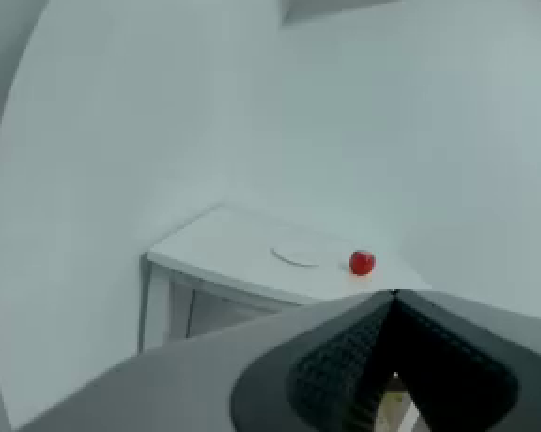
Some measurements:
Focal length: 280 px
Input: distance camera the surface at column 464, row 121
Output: 106.5 centimetres
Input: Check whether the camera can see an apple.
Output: yes
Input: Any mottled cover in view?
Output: no
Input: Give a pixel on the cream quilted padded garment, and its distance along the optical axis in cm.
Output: This photo doesn't show any cream quilted padded garment.
